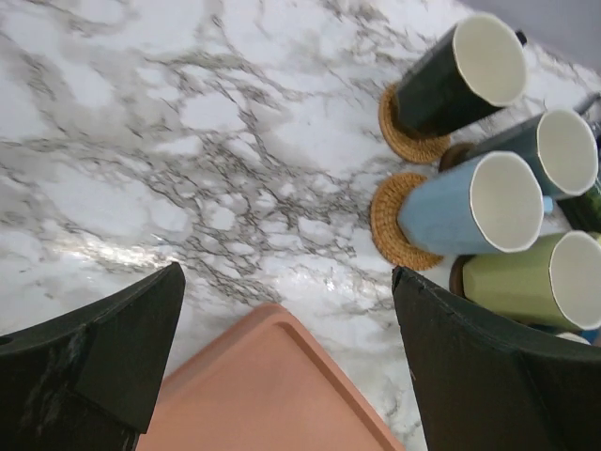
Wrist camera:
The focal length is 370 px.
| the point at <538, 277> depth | 31.0 cm |
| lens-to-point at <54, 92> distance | 29.5 cm |
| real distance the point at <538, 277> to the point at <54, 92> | 42.9 cm |
